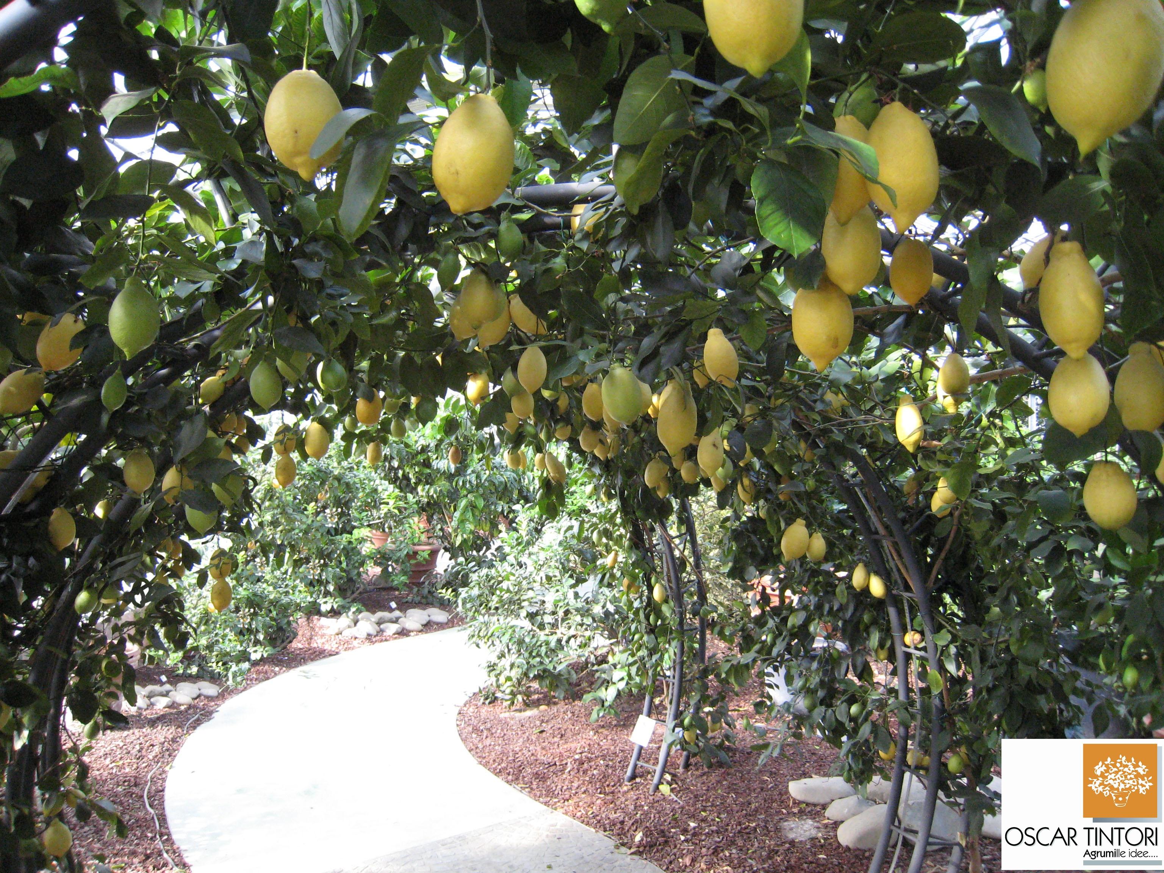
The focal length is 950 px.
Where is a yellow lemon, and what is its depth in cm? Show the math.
Pixel: (903, 164)
Endpoints: (898, 102), (909, 227)
Span in the image = sqrt((909 - 898)**2 + (227 - 102)**2) = 125 px
Real span ~ 9.8 cm
Depth = focal length * real span / span in the image = 950 * 9.8 / 125 = 74.5 cm
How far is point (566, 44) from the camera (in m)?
0.827
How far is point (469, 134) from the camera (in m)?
0.760
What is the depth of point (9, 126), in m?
0.936
